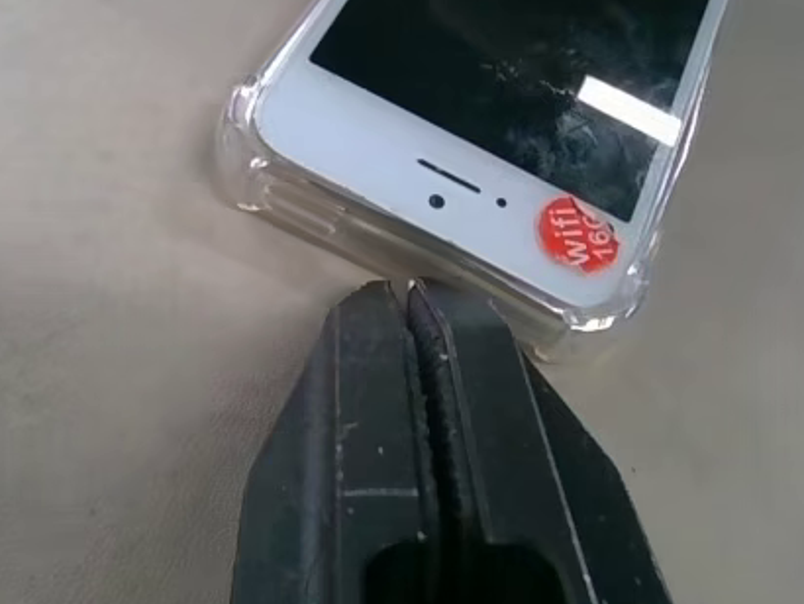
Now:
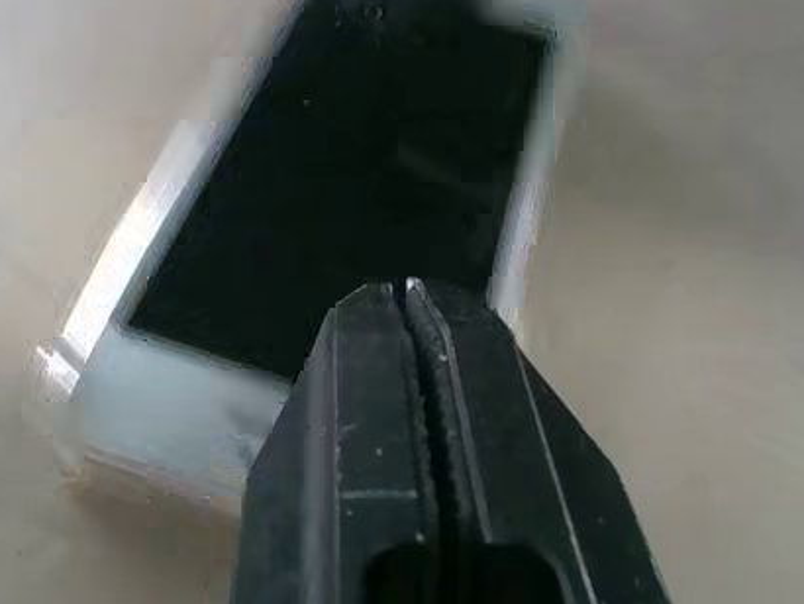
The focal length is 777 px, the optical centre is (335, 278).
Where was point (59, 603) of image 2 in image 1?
out of view
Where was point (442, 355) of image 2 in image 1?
on the gripper
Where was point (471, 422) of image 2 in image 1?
on the gripper
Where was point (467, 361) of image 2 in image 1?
on the gripper
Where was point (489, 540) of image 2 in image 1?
on the gripper
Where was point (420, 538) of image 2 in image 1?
on the gripper
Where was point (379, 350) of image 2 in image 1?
on the gripper
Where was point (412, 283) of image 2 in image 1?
on the gripper
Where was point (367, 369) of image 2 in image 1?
on the gripper
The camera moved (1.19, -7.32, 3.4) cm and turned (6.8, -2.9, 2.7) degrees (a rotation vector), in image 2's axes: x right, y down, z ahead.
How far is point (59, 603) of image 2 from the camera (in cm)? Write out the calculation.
Match in image 1: out of view, so can't triangulate
Depth ≈ 9.4 cm
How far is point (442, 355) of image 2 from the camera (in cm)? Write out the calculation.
Match in image 1: it moves with the camera, so can't triangulate
Depth ≈ 7.2 cm
